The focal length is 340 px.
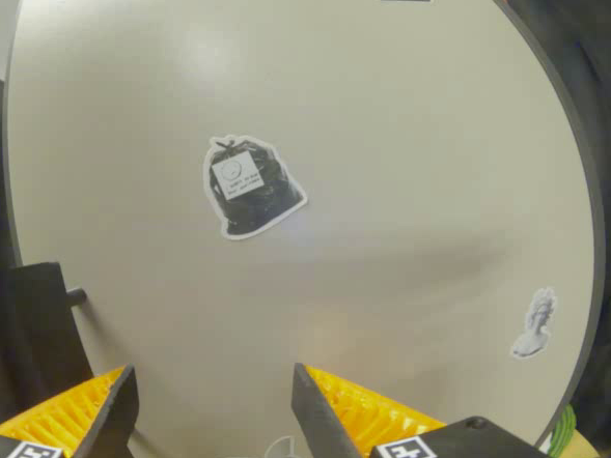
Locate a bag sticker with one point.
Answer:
(251, 185)

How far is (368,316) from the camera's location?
0.179 m

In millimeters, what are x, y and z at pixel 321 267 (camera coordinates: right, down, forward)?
(9, 24, 182)

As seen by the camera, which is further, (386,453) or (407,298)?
(407,298)

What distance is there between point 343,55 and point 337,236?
0.128m

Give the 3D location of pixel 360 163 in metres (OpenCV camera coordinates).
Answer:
(0.031, -0.041, 0.183)

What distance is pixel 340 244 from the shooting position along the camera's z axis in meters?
0.181

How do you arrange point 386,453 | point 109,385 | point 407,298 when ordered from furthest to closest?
point 407,298, point 109,385, point 386,453

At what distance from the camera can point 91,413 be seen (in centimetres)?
8.6

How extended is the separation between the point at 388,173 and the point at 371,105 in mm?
47

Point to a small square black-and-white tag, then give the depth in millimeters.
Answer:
(34,457), 46 millimeters

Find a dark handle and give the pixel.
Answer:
[49,305]

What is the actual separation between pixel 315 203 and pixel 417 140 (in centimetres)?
7.3

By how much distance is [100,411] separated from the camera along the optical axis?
3.48 inches

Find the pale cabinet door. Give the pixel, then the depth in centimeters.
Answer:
(381, 161), 18.2 centimeters

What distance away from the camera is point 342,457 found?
82 mm

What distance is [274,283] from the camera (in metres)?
0.182

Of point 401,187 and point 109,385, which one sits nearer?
point 109,385

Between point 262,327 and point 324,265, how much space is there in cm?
5.2

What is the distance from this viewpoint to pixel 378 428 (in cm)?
9.5

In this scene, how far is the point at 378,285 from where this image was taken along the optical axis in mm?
179
